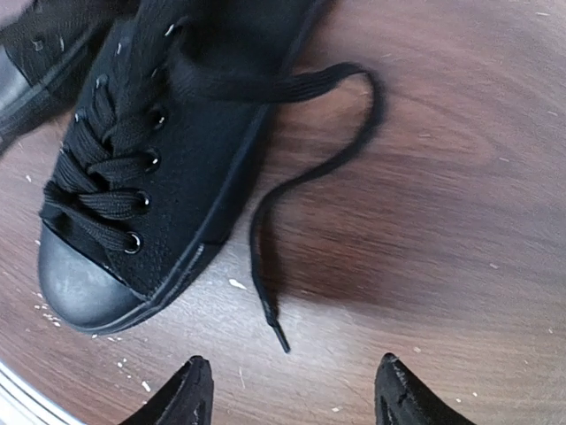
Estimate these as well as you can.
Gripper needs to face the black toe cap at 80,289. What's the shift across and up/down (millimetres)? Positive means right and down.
-96, -10
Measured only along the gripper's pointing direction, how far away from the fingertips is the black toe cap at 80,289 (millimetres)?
24
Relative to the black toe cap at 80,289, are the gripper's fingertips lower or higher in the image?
lower
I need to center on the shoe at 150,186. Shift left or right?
left
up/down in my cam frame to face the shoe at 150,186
up
